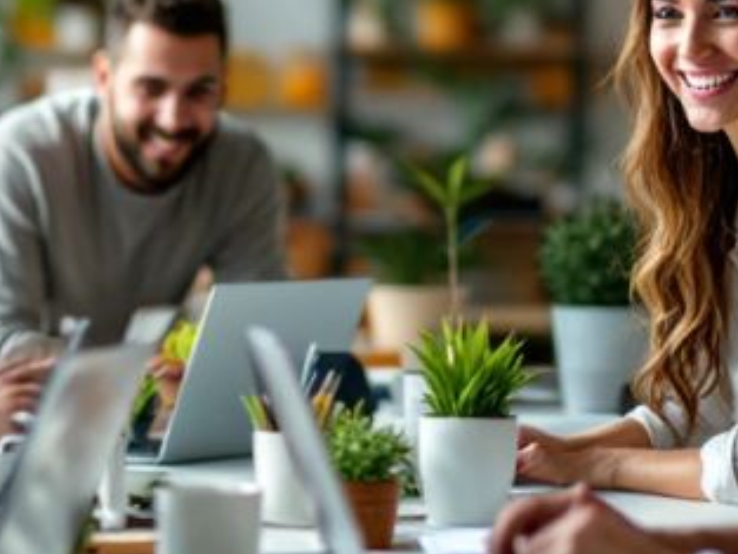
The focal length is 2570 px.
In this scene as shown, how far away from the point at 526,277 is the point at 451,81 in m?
0.82

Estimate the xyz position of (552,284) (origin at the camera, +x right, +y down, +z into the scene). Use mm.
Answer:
(254, 10, 3580)

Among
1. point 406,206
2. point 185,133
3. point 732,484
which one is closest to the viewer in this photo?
point 732,484

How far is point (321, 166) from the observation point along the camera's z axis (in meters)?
9.87

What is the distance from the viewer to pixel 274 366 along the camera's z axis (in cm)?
184

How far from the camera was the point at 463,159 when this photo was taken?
13.0ft

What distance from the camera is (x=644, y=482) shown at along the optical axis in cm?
268

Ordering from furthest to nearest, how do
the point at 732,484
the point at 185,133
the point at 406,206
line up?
the point at 406,206
the point at 185,133
the point at 732,484

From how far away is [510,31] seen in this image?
970 centimetres

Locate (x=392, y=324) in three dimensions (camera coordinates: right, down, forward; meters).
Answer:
(0.04, 0.07, 4.08)

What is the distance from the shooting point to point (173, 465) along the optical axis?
9.81ft

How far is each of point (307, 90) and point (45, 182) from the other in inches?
206

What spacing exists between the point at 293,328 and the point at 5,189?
1.41 m

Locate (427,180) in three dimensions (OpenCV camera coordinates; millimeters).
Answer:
(86, -142, 3782)

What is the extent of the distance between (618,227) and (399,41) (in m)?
6.23

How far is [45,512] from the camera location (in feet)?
6.04

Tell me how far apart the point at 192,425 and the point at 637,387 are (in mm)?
535

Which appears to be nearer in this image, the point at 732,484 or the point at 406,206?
the point at 732,484

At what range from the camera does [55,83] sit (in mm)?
9398

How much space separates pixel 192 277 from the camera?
4.51m

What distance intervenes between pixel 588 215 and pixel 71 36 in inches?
243
